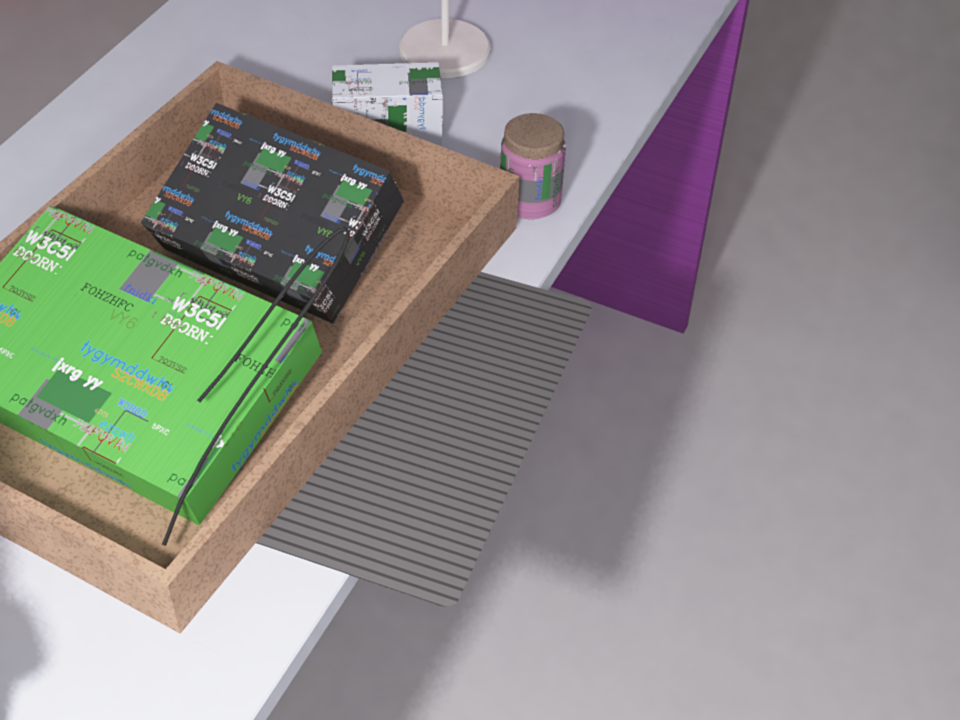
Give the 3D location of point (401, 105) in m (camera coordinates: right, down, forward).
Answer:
(-0.089, -0.289, 1.594)

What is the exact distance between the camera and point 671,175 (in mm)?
2183

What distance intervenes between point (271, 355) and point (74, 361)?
0.675 ft

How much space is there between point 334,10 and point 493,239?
508mm

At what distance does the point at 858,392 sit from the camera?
2.323 m

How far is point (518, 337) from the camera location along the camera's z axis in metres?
1.442

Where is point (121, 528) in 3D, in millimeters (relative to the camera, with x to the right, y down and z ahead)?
(-324, 152, 1266)

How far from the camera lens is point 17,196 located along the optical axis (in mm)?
1572

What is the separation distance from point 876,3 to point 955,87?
32.2cm

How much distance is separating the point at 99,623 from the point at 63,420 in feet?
0.637

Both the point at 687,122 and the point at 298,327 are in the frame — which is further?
the point at 687,122

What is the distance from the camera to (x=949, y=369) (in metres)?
2.363

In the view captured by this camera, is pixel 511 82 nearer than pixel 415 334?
No

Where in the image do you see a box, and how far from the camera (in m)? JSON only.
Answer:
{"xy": [273, 210], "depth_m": 1.431}

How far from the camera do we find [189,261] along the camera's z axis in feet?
4.930

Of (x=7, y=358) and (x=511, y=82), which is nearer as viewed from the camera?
(x=7, y=358)

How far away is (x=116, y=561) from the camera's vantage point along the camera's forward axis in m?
1.164

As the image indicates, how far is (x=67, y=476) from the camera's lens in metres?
1.304
